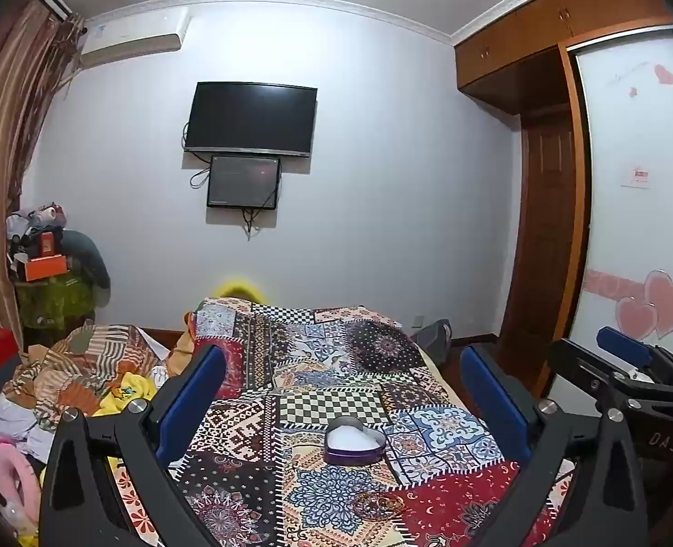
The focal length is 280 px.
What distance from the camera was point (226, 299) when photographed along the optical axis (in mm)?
984

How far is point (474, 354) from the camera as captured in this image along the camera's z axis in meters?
0.100

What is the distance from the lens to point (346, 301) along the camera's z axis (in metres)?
1.808

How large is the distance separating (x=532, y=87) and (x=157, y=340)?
261.6 cm

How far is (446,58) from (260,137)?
1.585 meters

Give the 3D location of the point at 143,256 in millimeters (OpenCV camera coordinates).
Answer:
(-1171, -95, 1419)

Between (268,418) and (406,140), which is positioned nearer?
(268,418)

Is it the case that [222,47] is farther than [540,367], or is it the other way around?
[540,367]

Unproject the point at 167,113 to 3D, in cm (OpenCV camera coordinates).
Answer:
(-103.2, -95.9, 127.4)

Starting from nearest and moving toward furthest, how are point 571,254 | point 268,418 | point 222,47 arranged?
point 268,418, point 571,254, point 222,47

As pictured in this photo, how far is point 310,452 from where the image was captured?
0.379m

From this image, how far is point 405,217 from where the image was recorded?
70.26 inches

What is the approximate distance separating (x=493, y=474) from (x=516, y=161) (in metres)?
2.409

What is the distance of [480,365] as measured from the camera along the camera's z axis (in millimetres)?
93

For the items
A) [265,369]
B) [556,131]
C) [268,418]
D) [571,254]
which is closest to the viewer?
[268,418]

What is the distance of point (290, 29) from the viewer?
131.7 centimetres

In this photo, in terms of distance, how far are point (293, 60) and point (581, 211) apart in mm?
1803

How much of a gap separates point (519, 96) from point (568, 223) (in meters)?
1.012

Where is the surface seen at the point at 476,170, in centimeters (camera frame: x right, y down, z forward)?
(105.6, -77.5, 184.8)

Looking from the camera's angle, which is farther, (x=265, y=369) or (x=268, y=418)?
(x=265, y=369)

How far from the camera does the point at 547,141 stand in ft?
5.087

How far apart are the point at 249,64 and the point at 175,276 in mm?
1379

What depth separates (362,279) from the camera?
5.919ft
